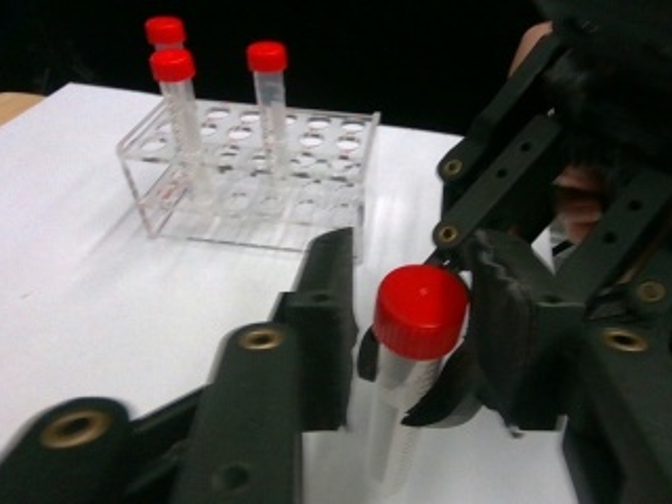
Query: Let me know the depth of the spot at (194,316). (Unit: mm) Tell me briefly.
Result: Seen from the camera, the spot at (194,316) lies at a depth of 283 mm.
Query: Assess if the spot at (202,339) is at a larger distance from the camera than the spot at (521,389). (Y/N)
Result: Y
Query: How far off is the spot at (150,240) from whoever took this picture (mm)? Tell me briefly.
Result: The spot at (150,240) sits 332 mm from the camera.
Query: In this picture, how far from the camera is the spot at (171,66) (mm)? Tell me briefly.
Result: The range from the camera to the spot at (171,66) is 248 mm.
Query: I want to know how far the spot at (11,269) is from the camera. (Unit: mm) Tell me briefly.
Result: Seen from the camera, the spot at (11,269) lies at a depth of 310 mm.
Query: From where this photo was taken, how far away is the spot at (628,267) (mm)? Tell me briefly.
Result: The z-distance from the camera to the spot at (628,267) is 109 mm.
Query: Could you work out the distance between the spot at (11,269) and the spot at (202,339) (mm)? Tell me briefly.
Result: The straight-line distance between the spot at (11,269) and the spot at (202,339) is 145 mm.
